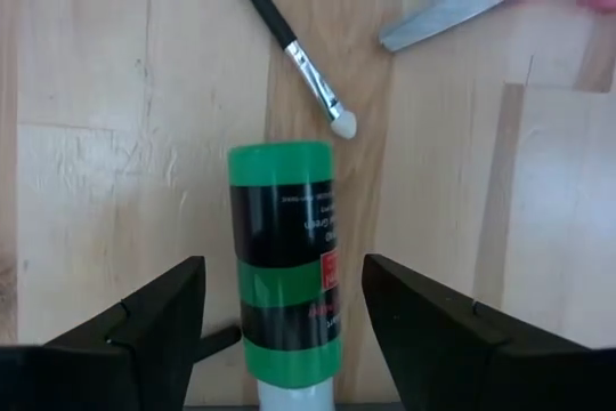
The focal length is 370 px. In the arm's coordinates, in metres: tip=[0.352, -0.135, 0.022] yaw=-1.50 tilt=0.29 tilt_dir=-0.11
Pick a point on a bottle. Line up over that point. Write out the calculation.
Bottle: at (286, 274)
Spot straight below the gripper: (290, 273)
Error right in the image ≈ -0.001 m
Error up in the image ≈ -0.001 m
Image right, in the arm's axes = (cos(yaw), sin(yaw)) = (cos(-1.50), sin(-1.50)) = (0.071, -0.997)
Image up, in the arm's axes = (-sin(yaw), cos(yaw)) = (0.997, 0.071)
Move = error right × image right + error up × image up = -0.001 × (0.071, -0.997) + (-0.001) × (0.997, 0.071) = (-0.001, 0.001) m
New position = tip + move = (0.352, -0.135) + (-0.001, 0.001) = (0.351, -0.134) m
Distance to move = √((-0.001)² + 0.001²) = 0.001 m
Lined up already (within 0.02 m)? 0.001 < 0.02, so yes
